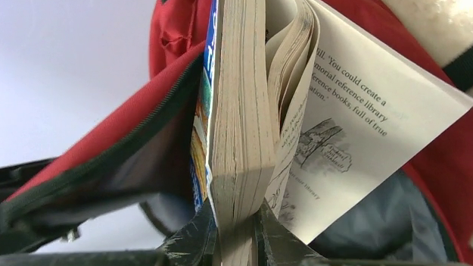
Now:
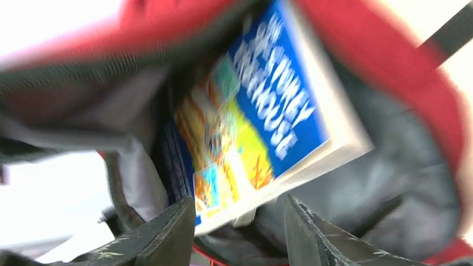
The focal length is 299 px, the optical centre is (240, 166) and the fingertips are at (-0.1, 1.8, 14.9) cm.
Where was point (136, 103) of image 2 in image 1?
[149, 163]
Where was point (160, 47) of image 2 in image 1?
[141, 123]
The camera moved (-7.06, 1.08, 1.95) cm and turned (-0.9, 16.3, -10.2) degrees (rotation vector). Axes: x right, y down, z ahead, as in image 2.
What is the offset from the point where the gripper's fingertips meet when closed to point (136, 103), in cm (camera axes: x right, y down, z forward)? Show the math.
Same point in image 1: (149, 163)
Lens distortion: small
With the camera's turn undone = (149, 163) rotated by (0.9, -16.3, 10.2) degrees = (47, 131)
Disparity in x = 47 - 136 = -89 px
Pixels from centre = 47 - 240 = -193 px
Depth = (focal length × move right - pixels from centre × move ahead) / disparity = (299 × (-7.06) - (-193) × 1.95) / (-89) = (-2110.94 - (-376.35)) / (-89) = -1734.59 / (-89) = 19.5 cm
Right of the camera = (x - centre x) × depth / focal length = (136 - 240) × 19.5 / 299 = -6.8 cm
Down from the camera = (y - centre y) × depth / focal length = (103 - 166) × 19.5 / 299 = -4.1 cm
Offset = (right, down, depth) - fingertips = (-6.8, -4.1, 19.5) - (-0.1, 1.8, 14.9) = (-6.7, -5.9, 4.6) cm
Would closing now pinch that exact spot? no
